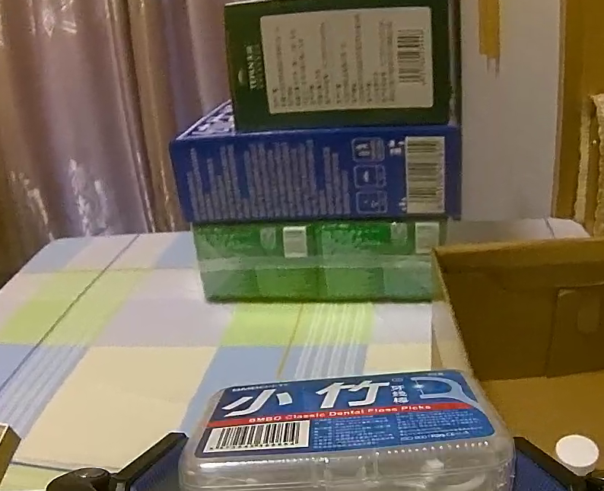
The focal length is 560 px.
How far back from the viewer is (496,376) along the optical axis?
1.472ft

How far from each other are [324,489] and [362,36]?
0.440m

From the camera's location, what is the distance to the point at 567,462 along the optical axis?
0.319m

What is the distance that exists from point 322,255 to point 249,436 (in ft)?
1.488

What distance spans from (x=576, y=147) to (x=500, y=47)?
0.370 meters

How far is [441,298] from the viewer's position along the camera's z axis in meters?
0.368

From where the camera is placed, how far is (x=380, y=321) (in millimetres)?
558

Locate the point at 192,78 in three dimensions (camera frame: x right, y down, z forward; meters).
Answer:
(-0.303, -0.461, 1.507)

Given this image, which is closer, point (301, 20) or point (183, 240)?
point (301, 20)

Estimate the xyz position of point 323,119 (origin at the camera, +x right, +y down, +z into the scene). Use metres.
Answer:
(0.019, -0.117, 0.519)

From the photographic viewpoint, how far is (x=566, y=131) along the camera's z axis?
69.0cm

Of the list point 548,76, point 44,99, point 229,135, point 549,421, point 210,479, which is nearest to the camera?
point 210,479

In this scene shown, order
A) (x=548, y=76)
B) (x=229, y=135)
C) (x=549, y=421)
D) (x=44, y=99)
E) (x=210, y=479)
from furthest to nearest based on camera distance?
1. (x=44, y=99)
2. (x=548, y=76)
3. (x=229, y=135)
4. (x=549, y=421)
5. (x=210, y=479)

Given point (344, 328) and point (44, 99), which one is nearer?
point (344, 328)

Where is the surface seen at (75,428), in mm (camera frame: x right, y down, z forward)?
(-201, 155, 454)

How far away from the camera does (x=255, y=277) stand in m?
0.598

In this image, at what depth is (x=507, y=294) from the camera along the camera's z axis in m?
0.416

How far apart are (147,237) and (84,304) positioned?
7.27 inches

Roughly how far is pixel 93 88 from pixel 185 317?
3.960 feet

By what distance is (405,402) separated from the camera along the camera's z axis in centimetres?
13.0

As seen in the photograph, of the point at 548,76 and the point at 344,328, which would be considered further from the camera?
the point at 548,76

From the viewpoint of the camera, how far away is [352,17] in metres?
0.474
